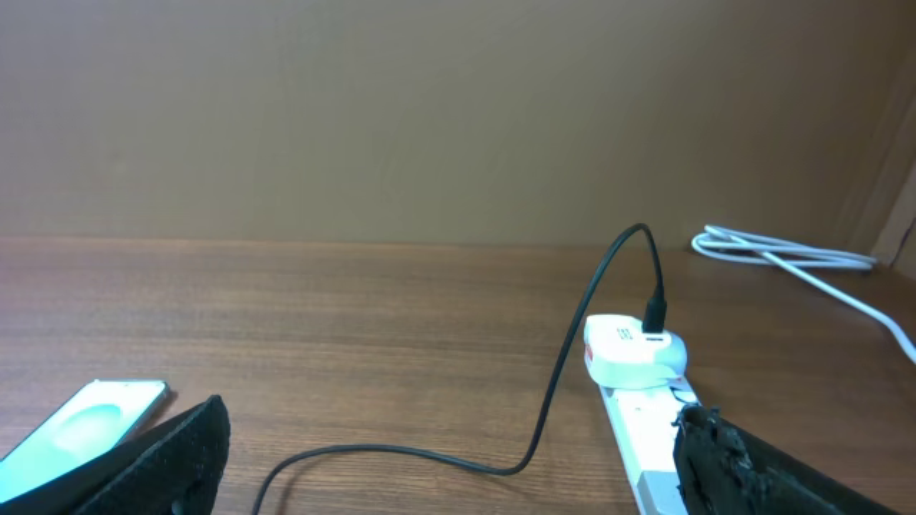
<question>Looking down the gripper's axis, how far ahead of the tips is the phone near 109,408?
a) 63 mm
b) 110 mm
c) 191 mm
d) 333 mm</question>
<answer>c) 191 mm</answer>
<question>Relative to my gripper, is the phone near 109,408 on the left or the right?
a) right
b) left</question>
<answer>b) left</answer>
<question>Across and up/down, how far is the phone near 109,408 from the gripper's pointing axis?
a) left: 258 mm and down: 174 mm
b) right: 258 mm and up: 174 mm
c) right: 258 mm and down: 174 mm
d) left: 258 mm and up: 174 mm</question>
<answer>a) left: 258 mm and down: 174 mm</answer>
